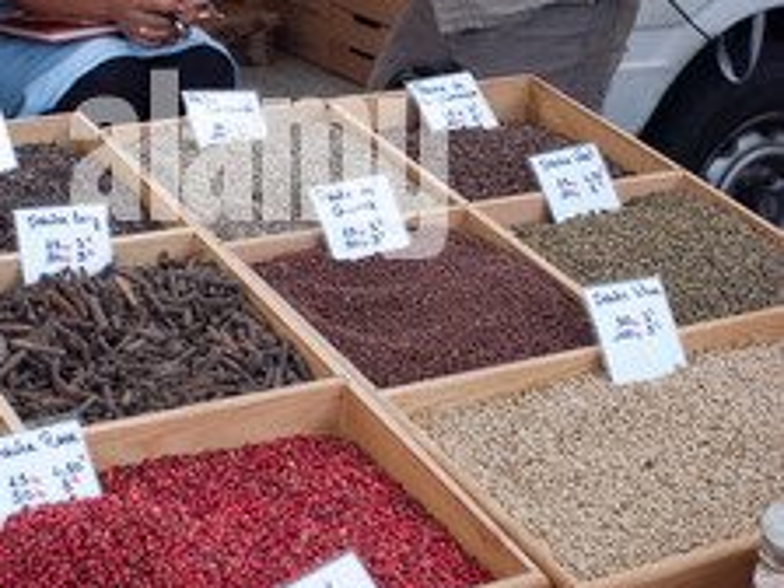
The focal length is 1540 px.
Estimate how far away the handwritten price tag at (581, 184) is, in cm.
287.9
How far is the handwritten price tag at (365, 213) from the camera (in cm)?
264.5
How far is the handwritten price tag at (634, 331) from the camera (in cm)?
233.8
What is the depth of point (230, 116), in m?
2.95
